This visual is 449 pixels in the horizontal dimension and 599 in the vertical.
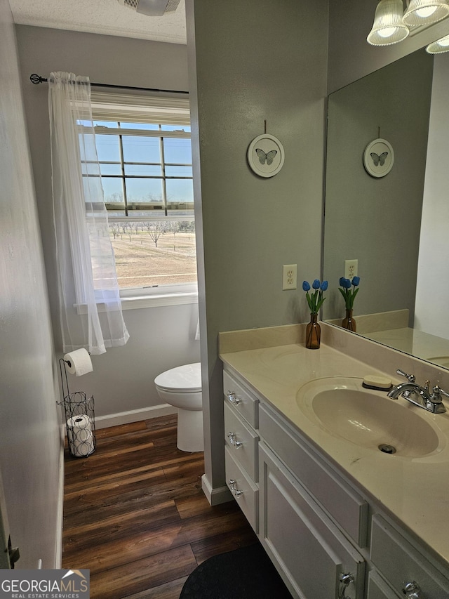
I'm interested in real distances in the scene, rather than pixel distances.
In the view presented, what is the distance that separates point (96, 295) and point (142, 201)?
2.55 ft

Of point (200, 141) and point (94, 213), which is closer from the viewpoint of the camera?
point (200, 141)

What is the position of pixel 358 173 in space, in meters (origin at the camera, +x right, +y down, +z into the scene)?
(0.61, -0.57, 1.74)

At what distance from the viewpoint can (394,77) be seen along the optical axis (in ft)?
4.82

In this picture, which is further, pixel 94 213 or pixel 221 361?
pixel 94 213

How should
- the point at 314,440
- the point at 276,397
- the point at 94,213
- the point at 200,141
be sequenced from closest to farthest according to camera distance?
the point at 314,440 < the point at 276,397 < the point at 200,141 < the point at 94,213

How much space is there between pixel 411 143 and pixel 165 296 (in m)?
1.94

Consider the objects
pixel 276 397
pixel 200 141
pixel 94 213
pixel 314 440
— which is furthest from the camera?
pixel 94 213

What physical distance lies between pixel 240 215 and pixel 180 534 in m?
1.57

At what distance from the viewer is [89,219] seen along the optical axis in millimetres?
2510

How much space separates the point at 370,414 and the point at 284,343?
63cm

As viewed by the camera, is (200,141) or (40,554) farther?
(200,141)

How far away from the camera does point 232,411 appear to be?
1761 millimetres

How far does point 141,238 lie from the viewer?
2883mm

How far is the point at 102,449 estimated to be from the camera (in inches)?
103

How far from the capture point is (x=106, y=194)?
2.74 m

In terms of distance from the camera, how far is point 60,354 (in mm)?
2664

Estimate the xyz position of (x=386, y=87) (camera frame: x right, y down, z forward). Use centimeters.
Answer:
(65, -85, 152)

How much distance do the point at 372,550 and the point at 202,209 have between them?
4.49 feet

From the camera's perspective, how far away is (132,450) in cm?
257

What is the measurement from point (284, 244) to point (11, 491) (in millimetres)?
1464

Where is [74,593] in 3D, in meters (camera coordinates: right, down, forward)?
(-0.42, 0.83, 1.07)

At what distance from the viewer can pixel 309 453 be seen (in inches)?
45.3
